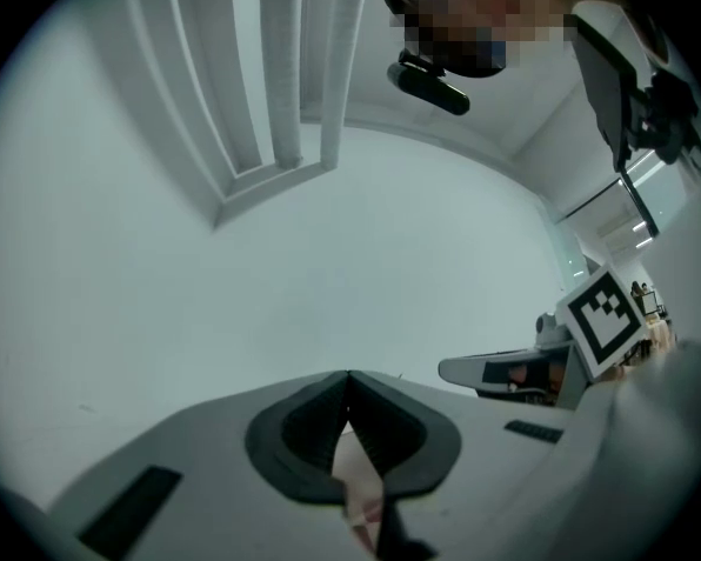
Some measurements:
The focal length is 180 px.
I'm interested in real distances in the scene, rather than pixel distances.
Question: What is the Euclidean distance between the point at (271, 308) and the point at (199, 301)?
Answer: As the crow flies, the point at (271, 308) to the point at (199, 301) is 27.3cm.

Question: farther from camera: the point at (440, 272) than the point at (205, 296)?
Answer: Yes

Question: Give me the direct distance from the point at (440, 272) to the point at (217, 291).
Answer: From the point at (440, 272) to the point at (217, 291) it is 85.9cm.

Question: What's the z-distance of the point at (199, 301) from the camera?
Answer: The point at (199, 301) lies at roughly 50.3cm from the camera.

